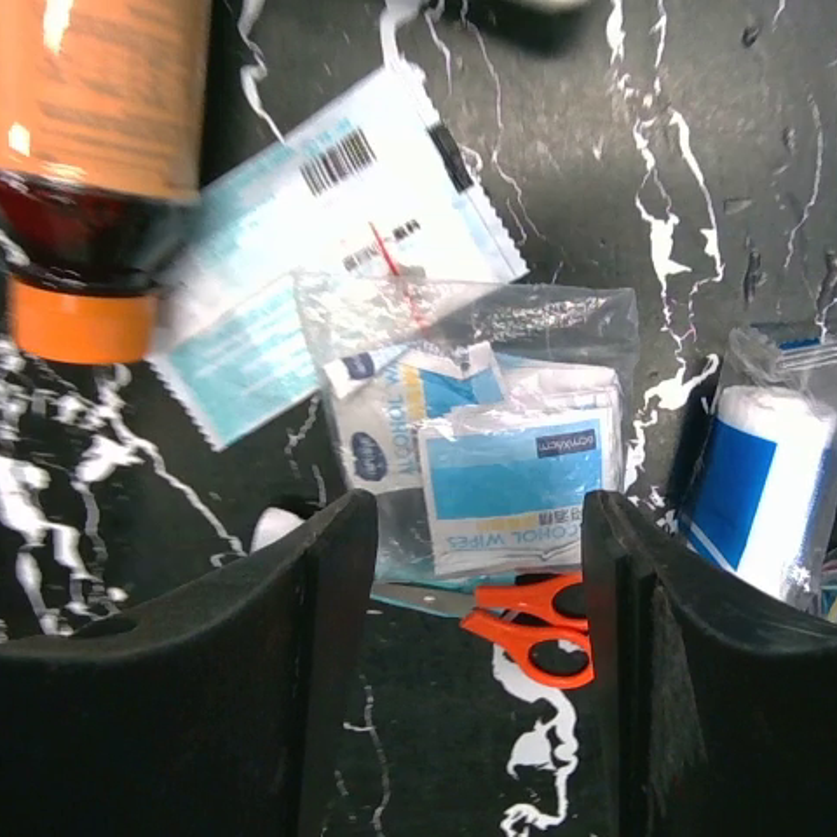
> to reach the white bandage roll near x=750, y=497 do the jaws go right?
A: Yes B: No
A
> How far away from the viewer does the white bandage roll near x=750, y=497 sit?
A: 58.9 cm B: 16.9 cm C: 31.5 cm
B
> How distant is the brown bottle near x=79, y=140 from the gripper fingertips?
A: 22.5 cm B: 10.8 cm
B
